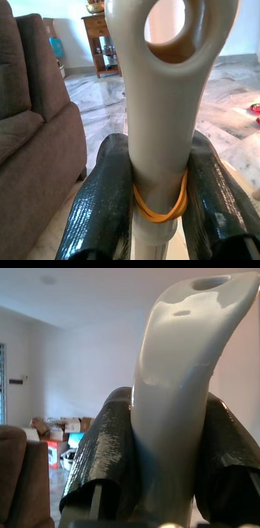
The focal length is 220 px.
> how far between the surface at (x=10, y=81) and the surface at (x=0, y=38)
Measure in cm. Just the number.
15.0
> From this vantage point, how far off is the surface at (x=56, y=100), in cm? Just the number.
95.0
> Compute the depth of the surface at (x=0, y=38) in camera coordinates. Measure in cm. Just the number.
79.0
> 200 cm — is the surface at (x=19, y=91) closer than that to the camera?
Yes.
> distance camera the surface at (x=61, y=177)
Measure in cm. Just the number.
98.2
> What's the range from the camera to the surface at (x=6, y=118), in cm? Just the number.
83.0
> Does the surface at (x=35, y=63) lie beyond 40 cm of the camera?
Yes.
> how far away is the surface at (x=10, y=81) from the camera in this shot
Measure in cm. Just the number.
81.3
